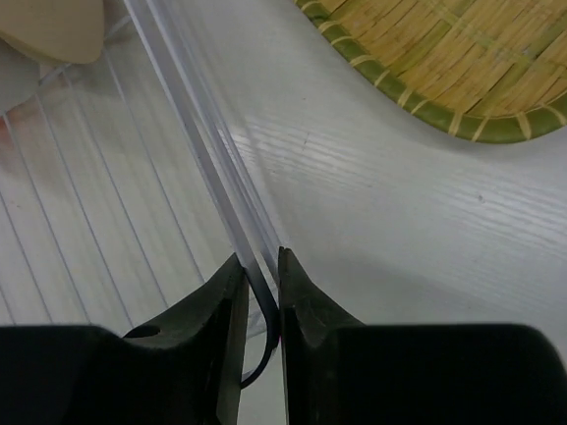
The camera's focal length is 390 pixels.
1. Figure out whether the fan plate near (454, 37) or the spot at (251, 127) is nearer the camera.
The fan plate near (454, 37).
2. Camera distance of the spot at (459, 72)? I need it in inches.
Approximately 7.9 in.
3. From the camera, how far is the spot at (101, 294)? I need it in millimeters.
Approximately 265 mm.
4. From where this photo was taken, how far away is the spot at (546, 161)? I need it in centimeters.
Approximately 20.1 cm.
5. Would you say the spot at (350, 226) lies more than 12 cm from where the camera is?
Yes.
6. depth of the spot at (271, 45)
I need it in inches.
Approximately 9.2 in.
